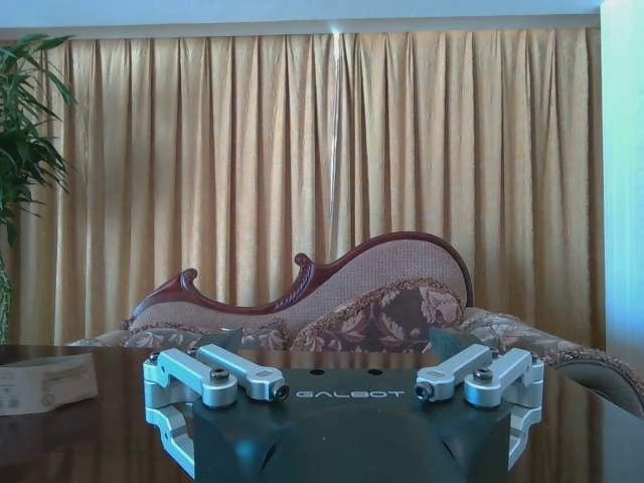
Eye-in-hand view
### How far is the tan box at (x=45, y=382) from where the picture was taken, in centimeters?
45.5 centimeters

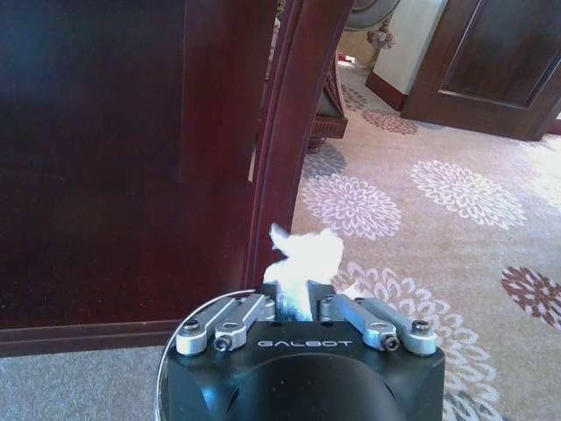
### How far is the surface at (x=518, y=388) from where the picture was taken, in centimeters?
69.7 centimeters

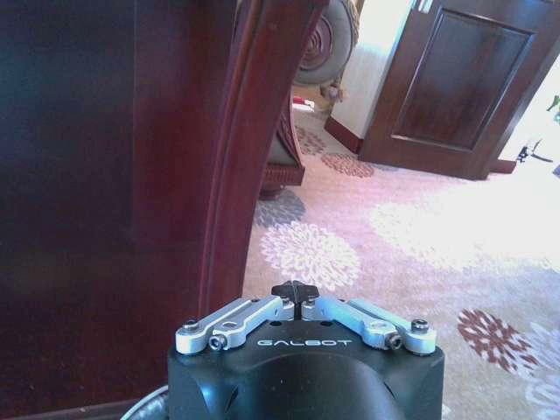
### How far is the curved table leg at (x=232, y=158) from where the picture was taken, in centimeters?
42.2 centimeters

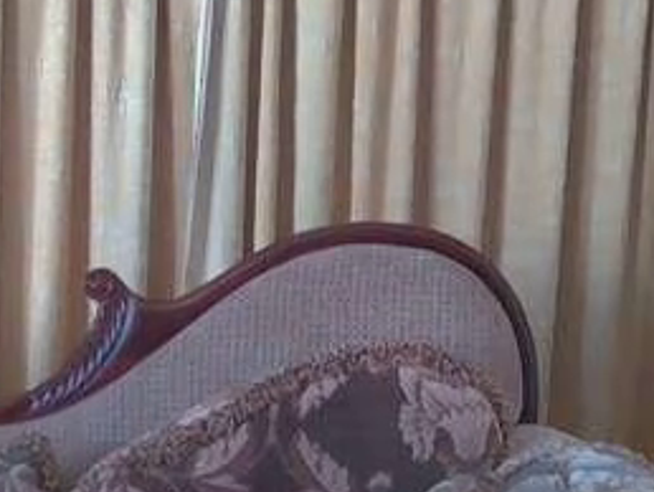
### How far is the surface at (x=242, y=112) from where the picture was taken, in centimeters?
236.0 centimeters

